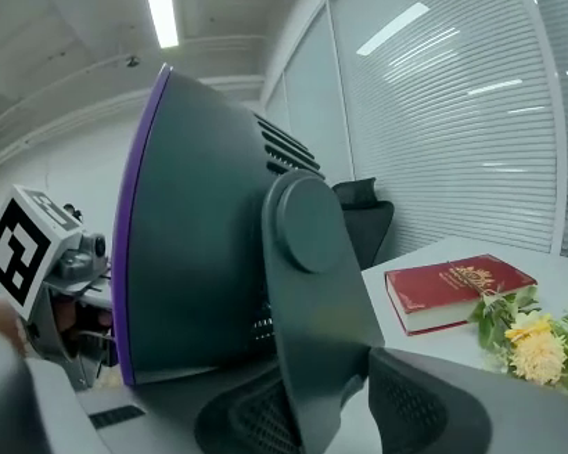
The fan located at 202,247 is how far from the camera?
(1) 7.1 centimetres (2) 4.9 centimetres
(1)
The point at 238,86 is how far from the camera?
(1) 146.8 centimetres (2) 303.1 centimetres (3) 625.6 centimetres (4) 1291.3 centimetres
(2)
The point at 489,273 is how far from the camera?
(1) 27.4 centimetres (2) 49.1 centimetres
(1)
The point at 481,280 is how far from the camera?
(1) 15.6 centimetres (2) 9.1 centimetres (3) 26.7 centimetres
(3)
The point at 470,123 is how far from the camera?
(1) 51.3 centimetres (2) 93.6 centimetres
(1)
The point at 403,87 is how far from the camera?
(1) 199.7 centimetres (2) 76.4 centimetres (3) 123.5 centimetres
(2)
